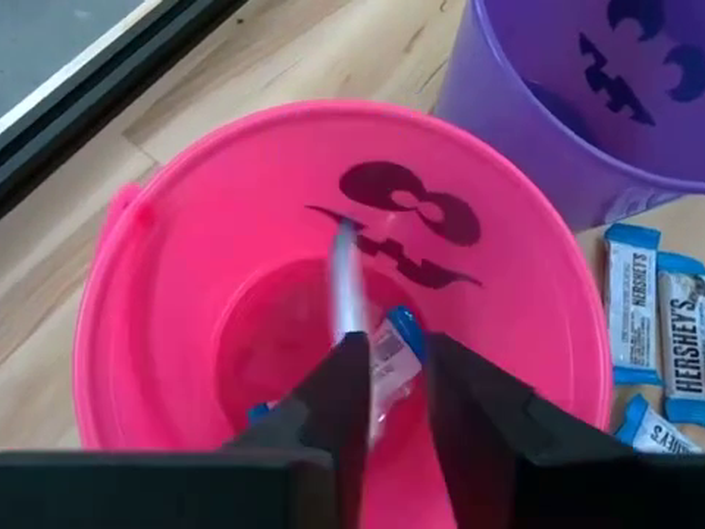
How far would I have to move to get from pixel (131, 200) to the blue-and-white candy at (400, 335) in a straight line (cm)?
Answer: Looks like 14.1cm.
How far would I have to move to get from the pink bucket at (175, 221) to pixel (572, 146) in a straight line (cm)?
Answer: Looks like 13.0cm.
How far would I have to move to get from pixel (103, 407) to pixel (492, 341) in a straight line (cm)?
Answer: Looks like 14.0cm.
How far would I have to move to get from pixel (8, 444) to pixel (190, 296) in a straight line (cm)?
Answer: Looks like 12.0cm.
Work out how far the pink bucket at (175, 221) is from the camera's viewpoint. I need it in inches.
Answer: Maybe 5.7in.
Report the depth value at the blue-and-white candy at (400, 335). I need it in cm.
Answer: Approximately 23.1cm.
